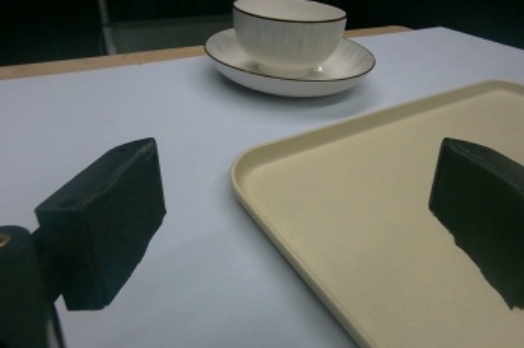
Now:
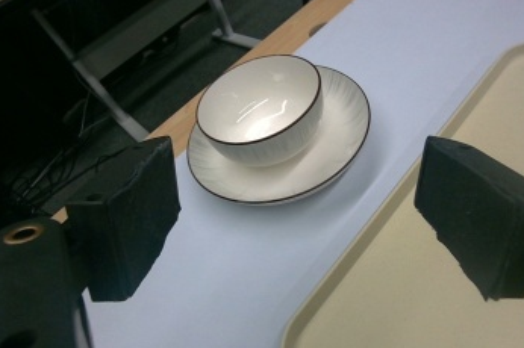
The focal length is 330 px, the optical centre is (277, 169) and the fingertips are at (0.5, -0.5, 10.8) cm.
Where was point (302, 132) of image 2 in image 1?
[318, 39]
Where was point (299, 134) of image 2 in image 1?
[316, 38]
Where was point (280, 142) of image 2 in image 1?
[299, 35]
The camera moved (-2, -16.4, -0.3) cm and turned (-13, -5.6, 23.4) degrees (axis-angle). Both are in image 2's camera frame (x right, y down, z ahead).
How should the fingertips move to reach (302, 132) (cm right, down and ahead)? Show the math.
In image 1: (318, 39)
Lens distortion: small
With the camera's turn undone = (318, 39) rotated by (13, 5.6, -23.4) degrees = (278, -71)
Parallax in y = -71 - 132 = -203 px
Pixels from centre = -71 - 169 = -240 px
Depth = (focal length · move down - pixels from centre · move ahead) / parallax = (330 · (-16.4) - (-240) · (-0.3)) / (-203) = (-5412 - 72) / (-203) = -5484 / (-203) = 27.0 cm
Right of the camera = (x - centre x) · depth / focal length = (302 - 277) · 27.0 / 330 = 2.0 cm
Down from the camera = (y - centre y) · depth / focal length = (132 - 169) · 27.0 / 330 = -3.0 cm
From the fingertips = (right, down, depth) - fingertips = (2.0, -3.0, 27.0) - (0.5, -0.5, 10.8) = (1.5, -2.5, 16.2) cm
Is that point where the fingertips would close? no
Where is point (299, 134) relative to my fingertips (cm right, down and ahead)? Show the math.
In image 1: (316, 38)
Lens distortion: small
With the camera's turn undone = (316, 38) rotated by (13, 5.6, -23.4) degrees = (276, -72)
Parallax in y = -72 - 134 = -206 px
Pixels from centre = -72 - 169 = -241 px
Depth = (focal length · move down - pixels from centre · move ahead) / parallax = (330 · (-16.4) - (-241) · (-0.3)) / (-206) = (-5412 - 72.3) / (-206) = -5484.3 / (-206) = 26.6 cm
Right of the camera = (x - centre x) · depth / focal length = (299 - 277) · 26.6 / 330 = 1.8 cm
Down from the camera = (y - centre y) · depth / focal length = (134 - 169) · 26.6 / 330 = -2.8 cm
From the fingertips = (right, down, depth) - fingertips = (1.8, -2.8, 26.6) - (0.5, -0.5, 10.8) = (1.3, -2.3, 15.8) cm
Is that point where the fingertips would close? no
